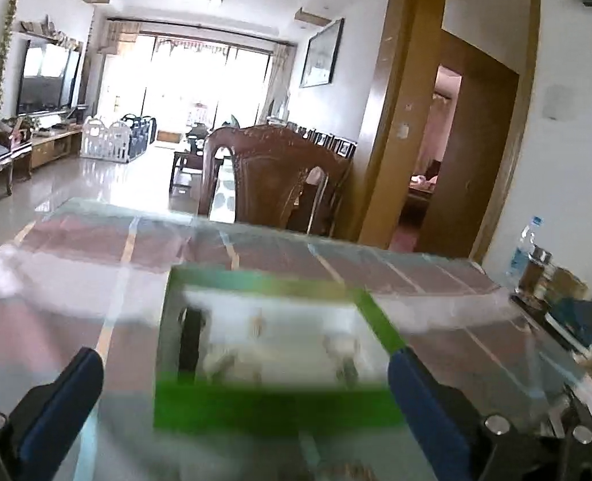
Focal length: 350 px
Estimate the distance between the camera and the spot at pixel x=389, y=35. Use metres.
Around 2.22 m

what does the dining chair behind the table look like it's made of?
dark brown wood

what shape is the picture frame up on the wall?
rectangular

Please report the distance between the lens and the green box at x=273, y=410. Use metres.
Around 0.28 m

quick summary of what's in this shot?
A blurry view over a table with a striped cover holding an open green-sided box with a white interior, gripper fingers at both sides, and a carved chair, an open doorway and a bright living room behind.

